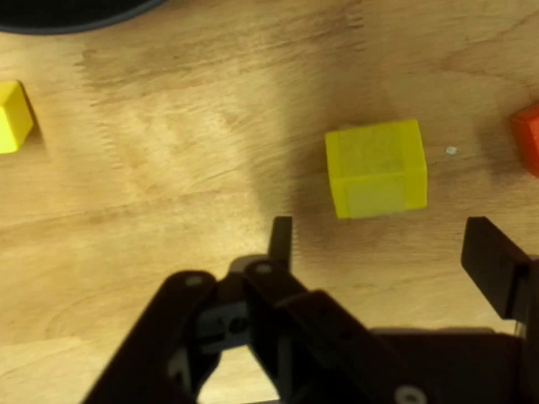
1. Quick check: the yellow cube at pixel column 374, row 153 wider than 9 cm? Answer yes or no.
No.
